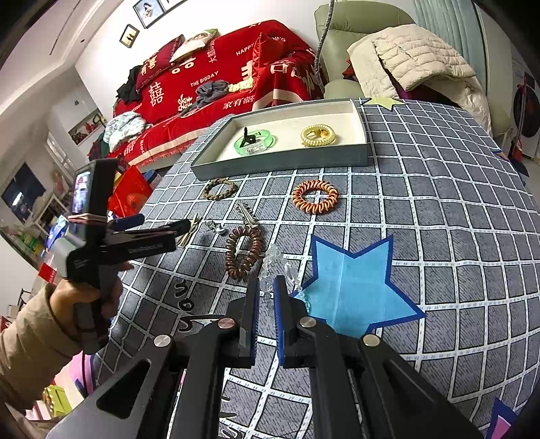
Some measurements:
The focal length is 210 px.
The point at 223,283 sits 21.2 centimeters from the camera.
The point at 220,185 lies at a distance from the point at 276,92 of about 78.5 centimeters.
The point at 161,74 appears at a camera distance of 142.5 centimeters.
Seen from the camera, the point at 220,185 lies at a depth of 33.1 centimeters.
